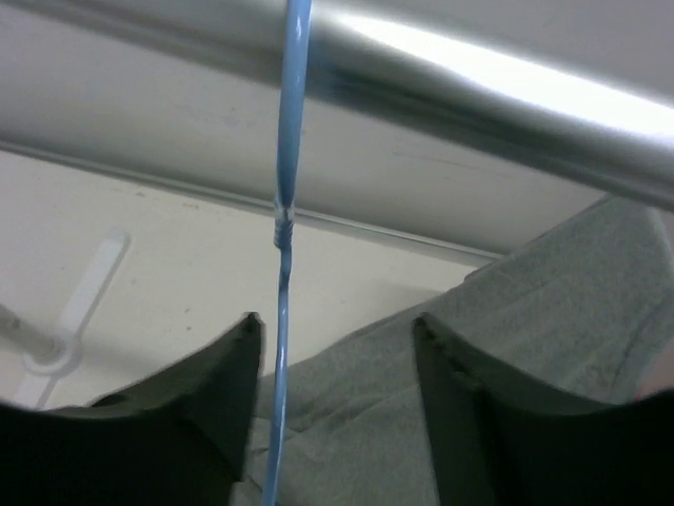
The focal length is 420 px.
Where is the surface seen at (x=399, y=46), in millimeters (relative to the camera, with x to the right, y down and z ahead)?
(11, -40, 80)

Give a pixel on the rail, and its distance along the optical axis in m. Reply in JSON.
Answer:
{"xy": [495, 90], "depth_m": 0.079}

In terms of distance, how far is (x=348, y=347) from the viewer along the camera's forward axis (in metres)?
0.55

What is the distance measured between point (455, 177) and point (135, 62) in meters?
0.47

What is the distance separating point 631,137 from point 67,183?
0.75m

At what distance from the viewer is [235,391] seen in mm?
107

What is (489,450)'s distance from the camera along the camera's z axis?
7.2 cm

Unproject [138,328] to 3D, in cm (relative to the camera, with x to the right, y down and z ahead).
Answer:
(-27.7, 9.8, 56.0)

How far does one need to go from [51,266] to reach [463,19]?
62.0cm

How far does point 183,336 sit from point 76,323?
5.29 inches

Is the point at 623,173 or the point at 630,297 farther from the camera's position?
the point at 630,297

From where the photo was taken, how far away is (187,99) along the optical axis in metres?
0.58

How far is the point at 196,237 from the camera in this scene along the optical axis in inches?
25.08

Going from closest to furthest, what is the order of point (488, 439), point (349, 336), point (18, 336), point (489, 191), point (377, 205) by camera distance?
point (488, 439), point (18, 336), point (349, 336), point (489, 191), point (377, 205)

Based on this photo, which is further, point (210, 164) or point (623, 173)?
point (210, 164)

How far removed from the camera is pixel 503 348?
13.58 inches

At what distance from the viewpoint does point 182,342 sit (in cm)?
56.1

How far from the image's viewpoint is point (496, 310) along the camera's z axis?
378mm
